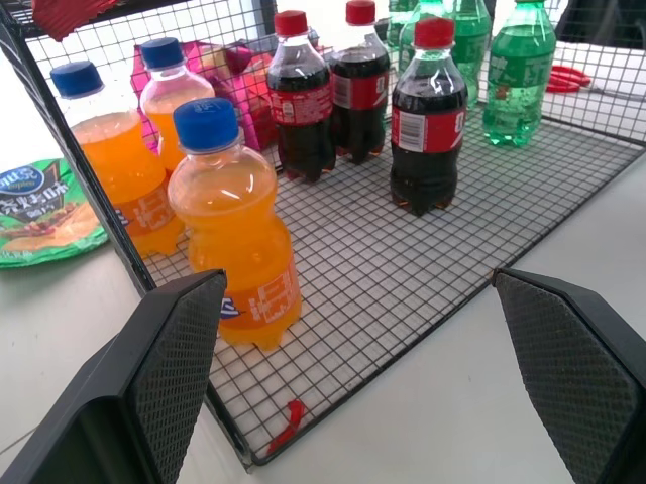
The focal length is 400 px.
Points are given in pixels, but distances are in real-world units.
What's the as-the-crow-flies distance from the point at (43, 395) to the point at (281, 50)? The point at (43, 395) and the point at (281, 50) sit about 12.7in from each other.
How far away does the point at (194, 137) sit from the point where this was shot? From the viewpoint of this photo, the point at (194, 137) is 7.1in away.
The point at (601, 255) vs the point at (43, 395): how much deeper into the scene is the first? The distance from the camera to the point at (601, 255) exceeds that to the point at (43, 395) by 1.7in.
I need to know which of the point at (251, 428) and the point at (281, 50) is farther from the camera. Of the point at (251, 428) and the point at (281, 50), the one with the larger depth is the point at (281, 50).
